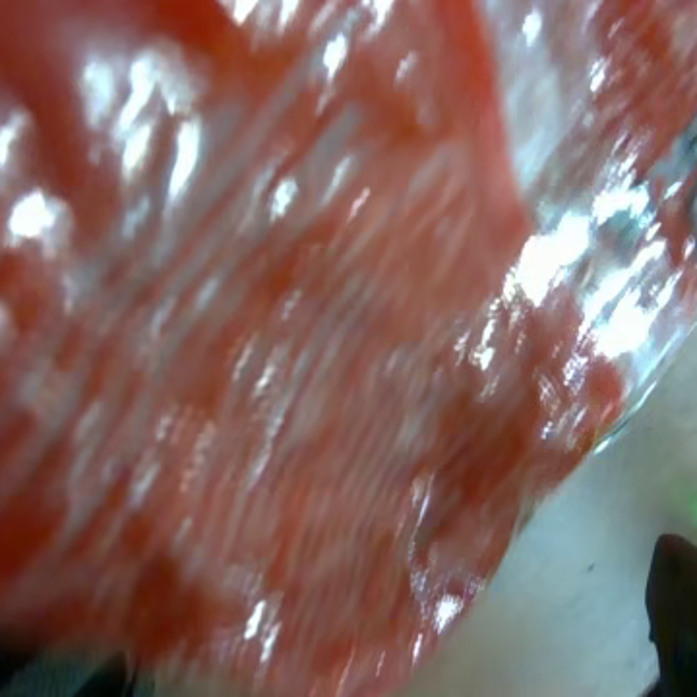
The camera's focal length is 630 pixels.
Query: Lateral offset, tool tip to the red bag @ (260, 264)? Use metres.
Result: 0.019 m left
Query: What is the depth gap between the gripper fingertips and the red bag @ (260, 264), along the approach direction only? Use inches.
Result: 0.4 in
